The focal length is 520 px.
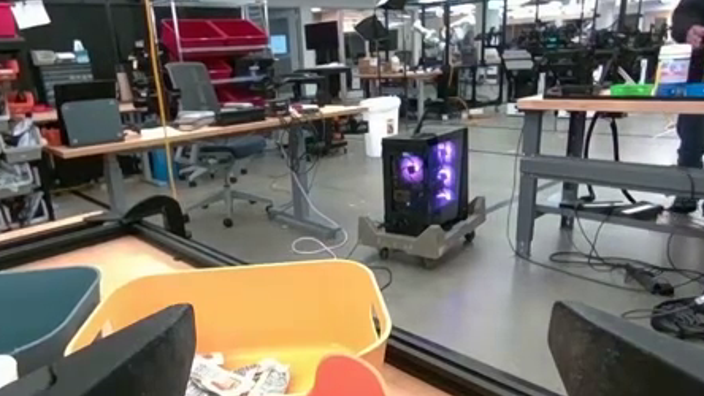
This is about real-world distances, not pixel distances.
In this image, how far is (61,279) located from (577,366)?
0.455 m

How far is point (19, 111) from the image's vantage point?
6.538ft

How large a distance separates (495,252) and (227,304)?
2.156 metres

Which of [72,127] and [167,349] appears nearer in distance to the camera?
[167,349]

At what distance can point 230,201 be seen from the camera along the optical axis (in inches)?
130.22

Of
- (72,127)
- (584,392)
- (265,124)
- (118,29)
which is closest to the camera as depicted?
(584,392)

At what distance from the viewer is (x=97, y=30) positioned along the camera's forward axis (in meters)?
3.504

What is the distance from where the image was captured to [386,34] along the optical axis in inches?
160.21

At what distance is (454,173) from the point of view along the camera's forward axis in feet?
7.890

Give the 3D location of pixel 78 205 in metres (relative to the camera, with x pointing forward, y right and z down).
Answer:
(2.839, -1.573, 0.039)

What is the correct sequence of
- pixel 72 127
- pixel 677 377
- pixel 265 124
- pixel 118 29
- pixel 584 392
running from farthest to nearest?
pixel 118 29
pixel 265 124
pixel 72 127
pixel 584 392
pixel 677 377

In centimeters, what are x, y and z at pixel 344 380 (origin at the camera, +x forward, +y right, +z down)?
(29.2, -0.5, 10.7)

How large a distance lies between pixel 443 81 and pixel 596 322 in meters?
4.513

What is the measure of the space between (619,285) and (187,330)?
2.242 meters

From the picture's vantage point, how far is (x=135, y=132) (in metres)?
2.267

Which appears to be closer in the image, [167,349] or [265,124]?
[167,349]

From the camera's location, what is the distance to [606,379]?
8.9 centimetres

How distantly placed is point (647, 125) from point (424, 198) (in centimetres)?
203.3

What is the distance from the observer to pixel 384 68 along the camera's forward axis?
13.802 feet

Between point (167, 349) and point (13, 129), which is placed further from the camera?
point (13, 129)

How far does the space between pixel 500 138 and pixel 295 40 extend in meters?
1.918

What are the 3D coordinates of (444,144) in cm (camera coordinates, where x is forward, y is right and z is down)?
(231.2, 40.2, -23.0)

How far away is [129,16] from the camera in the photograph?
144.73 inches
